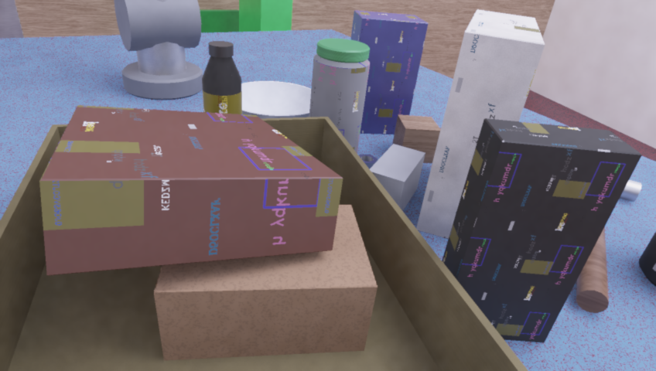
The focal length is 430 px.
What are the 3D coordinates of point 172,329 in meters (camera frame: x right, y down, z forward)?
(-0.104, 0.097, 0.288)

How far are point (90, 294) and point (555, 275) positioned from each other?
361 mm

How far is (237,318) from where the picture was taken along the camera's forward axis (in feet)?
0.95

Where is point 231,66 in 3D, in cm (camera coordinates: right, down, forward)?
(-11.9, -14.7, 53.3)

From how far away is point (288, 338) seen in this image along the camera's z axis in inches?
12.12

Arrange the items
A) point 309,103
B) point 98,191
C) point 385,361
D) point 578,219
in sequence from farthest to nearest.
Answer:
1. point 309,103
2. point 385,361
3. point 578,219
4. point 98,191

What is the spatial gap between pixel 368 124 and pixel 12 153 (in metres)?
0.48

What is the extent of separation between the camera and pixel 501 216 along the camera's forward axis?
290 mm

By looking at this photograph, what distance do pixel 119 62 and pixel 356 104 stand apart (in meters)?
0.59

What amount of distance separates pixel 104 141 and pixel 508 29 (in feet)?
1.16

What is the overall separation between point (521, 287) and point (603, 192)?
0.297 ft

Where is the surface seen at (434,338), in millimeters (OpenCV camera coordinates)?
(79, 114, 321)

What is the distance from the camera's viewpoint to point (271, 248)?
0.29 metres

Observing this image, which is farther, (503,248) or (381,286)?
(381,286)

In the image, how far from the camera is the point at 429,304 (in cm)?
32.4

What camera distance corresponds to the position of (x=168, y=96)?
0.73m

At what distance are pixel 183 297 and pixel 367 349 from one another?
0.14 meters

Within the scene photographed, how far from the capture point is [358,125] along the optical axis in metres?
0.58

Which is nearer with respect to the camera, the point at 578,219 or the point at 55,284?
the point at 578,219

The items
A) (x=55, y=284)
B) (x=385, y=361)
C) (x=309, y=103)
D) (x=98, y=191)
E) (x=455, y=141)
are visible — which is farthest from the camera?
(x=309, y=103)

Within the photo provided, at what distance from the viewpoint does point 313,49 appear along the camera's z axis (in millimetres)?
1145

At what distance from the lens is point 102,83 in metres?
0.78

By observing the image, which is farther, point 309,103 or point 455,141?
point 309,103
